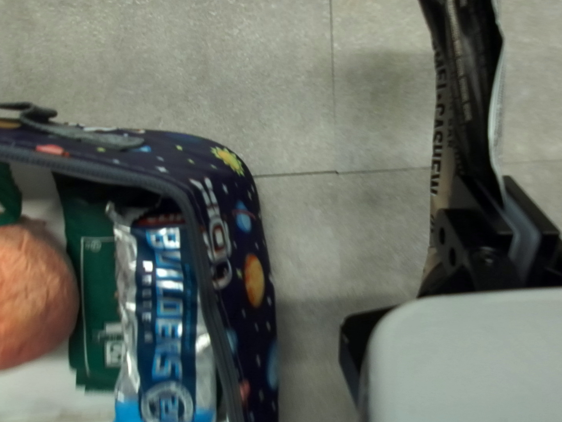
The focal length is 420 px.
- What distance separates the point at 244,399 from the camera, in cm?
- Around 19.2 centimeters.
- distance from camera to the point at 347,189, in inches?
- 9.7 inches, roughly.
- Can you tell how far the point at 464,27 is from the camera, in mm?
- About 124 millimeters from the camera.
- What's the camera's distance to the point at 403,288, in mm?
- It's roughly 264 millimeters from the lens.
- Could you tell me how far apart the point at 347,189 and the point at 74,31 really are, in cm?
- I'd say 16.9 centimeters.
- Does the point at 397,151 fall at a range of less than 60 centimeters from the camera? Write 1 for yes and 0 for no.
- 1
